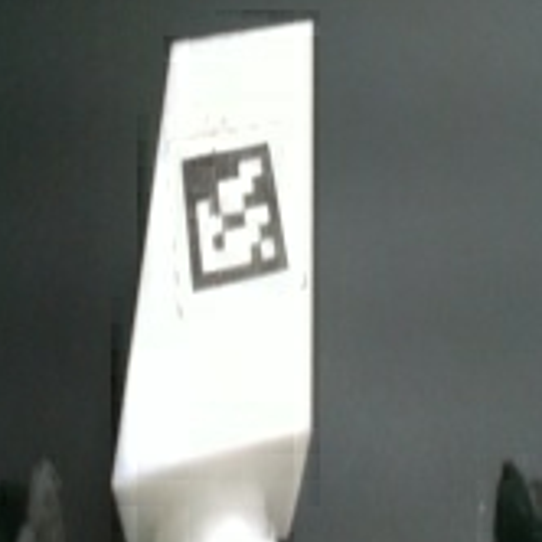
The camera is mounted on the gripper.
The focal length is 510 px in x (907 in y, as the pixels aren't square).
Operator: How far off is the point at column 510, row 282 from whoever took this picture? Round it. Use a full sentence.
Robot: Along the camera's viewing axis, the point at column 510, row 282 is 15 cm out.
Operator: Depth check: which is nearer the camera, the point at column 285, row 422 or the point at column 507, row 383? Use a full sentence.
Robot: Of the two, the point at column 285, row 422 and the point at column 507, row 383, the one nearest the camera is the point at column 285, row 422.
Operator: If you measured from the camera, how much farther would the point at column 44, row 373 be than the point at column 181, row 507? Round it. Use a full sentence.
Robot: Taking the point at column 181, row 507 as the reference, the point at column 44, row 373 is farther away by 3 cm.
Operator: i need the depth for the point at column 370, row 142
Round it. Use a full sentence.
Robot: From where the picture was taken, the point at column 370, row 142 is about 17 cm away.
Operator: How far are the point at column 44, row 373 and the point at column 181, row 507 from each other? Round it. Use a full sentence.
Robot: Measured point to point, the point at column 44, row 373 and the point at column 181, row 507 are 5 cm apart.
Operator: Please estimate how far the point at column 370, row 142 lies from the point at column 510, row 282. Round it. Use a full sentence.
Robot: Taking depth into account, the point at column 370, row 142 and the point at column 510, row 282 are 5 cm apart.
